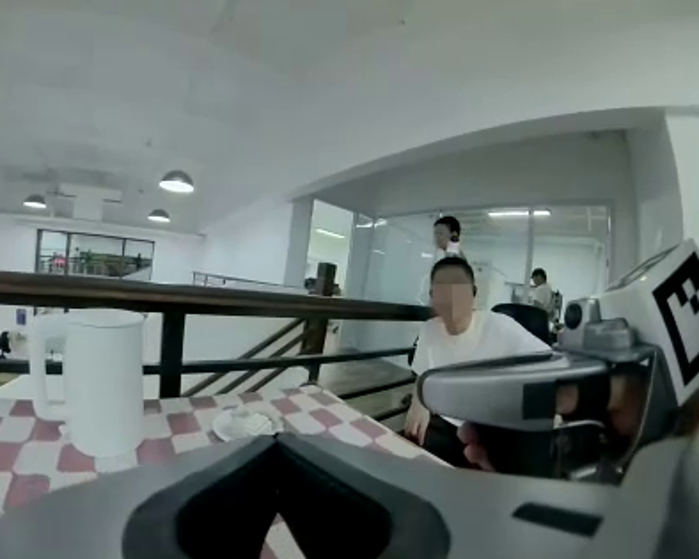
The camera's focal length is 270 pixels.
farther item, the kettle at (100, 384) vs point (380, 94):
point (380, 94)
